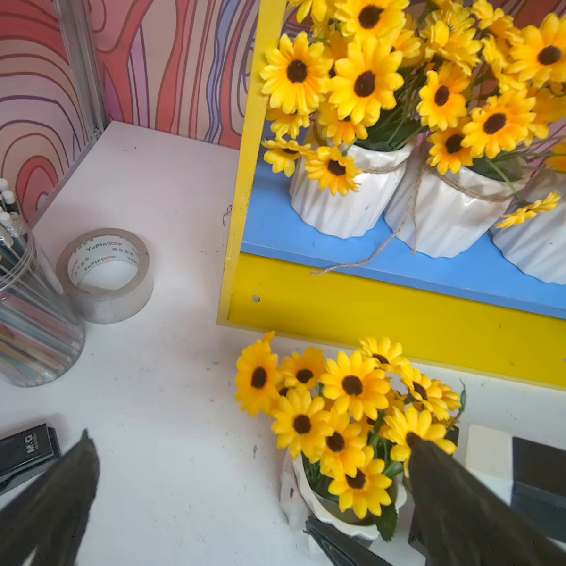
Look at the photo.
Query: How far should you strafe to line up with the tape roll located at 103,305, in cm?
Result: In the left-right direction, the tape roll located at 103,305 is displaced from the claw by 15.7 cm left.
Query: Would you say the blue board located at 477,276 is less than 39 cm from the gripper's fingertips?
Result: yes
Query: How far does the tape roll located at 103,305 lie from the point of view of this shot, in cm?
Result: From the viewpoint of this photo, the tape roll located at 103,305 is 33.5 cm away.
